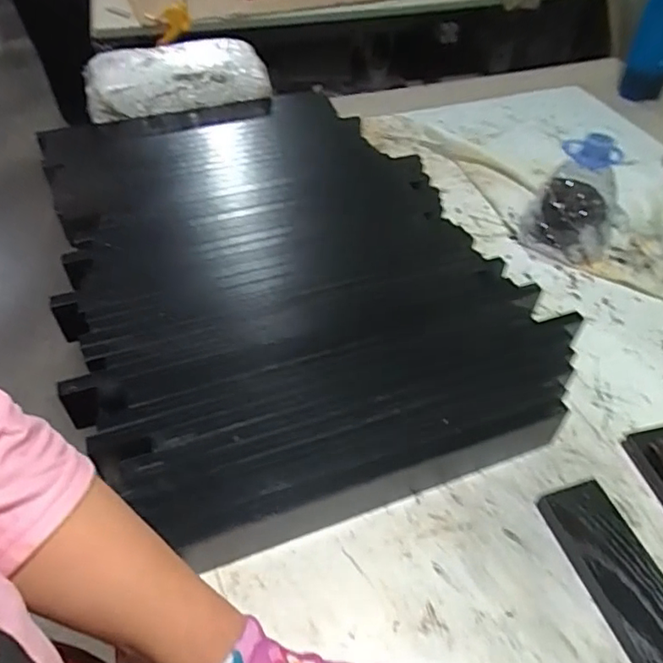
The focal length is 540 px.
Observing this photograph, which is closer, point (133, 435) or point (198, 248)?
point (133, 435)

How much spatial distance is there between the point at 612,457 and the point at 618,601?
0.13 metres

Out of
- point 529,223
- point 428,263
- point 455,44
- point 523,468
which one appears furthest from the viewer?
point 455,44

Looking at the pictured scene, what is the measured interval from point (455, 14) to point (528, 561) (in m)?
1.70

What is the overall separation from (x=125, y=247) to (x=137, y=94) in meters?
0.36

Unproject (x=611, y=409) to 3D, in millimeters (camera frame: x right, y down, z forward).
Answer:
(260, 73, 503)

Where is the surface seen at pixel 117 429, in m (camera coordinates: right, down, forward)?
(-0.165, 0.076, 0.420)

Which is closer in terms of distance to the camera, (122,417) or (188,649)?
(188,649)

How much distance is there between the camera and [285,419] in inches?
16.96

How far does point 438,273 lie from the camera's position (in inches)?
21.19

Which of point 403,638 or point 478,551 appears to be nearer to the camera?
point 403,638

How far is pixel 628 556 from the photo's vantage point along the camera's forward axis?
396 mm

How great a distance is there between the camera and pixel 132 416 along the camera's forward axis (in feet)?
1.40

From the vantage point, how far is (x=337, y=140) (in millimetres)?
792

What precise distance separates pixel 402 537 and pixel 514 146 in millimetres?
721

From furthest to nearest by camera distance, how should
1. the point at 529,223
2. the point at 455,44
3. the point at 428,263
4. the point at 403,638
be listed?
the point at 455,44
the point at 529,223
the point at 428,263
the point at 403,638

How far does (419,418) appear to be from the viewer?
429mm

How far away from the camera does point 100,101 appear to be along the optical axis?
31.19 inches

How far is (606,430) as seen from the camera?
0.49 meters

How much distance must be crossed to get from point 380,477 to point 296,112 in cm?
59.7

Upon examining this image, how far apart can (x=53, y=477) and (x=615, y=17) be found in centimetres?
132.9

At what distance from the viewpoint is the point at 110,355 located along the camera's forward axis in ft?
1.55

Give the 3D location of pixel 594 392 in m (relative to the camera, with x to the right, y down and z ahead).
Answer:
(0.249, 0.058, 0.515)
